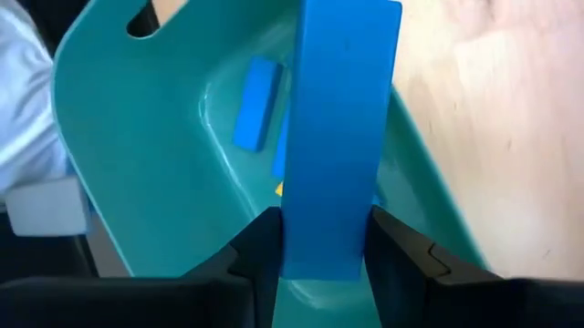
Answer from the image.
Question: How far is the point at (122, 193) beyond the point at (319, 88) as seen from the camera?
Answer: About 11.0 centimeters.

Question: need distance the blue bar near (338, 137) to the point at (151, 210)
Answer: About 17.1 centimeters.

Question: closer one? the blue bar near (338, 137) / the point at (392, 200)
Answer: The blue bar near (338, 137).

Question: depth of the point at (55, 83)
Answer: About 17.6 centimeters.

Question: hey which is further back, the point at (267, 285) or the point at (59, 232)
Answer: The point at (59, 232).

Question: how far away is the point at (151, 210) from the camera in this shot
Answer: About 21.0 centimeters.

